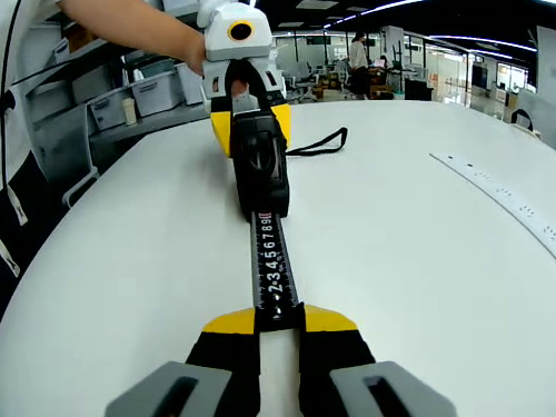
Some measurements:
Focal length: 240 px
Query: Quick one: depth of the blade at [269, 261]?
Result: 14.8 centimeters.
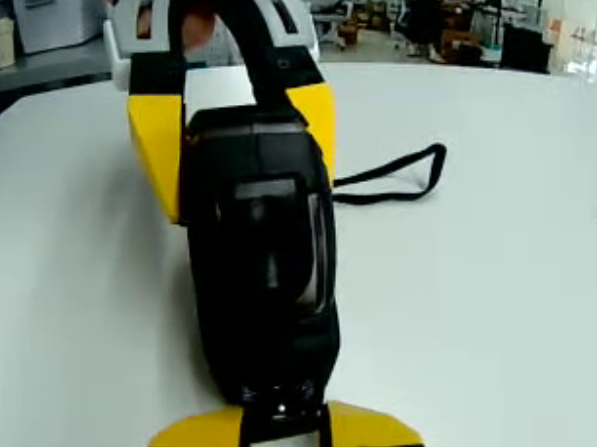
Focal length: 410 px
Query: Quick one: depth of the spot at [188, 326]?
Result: 16.4 centimeters.
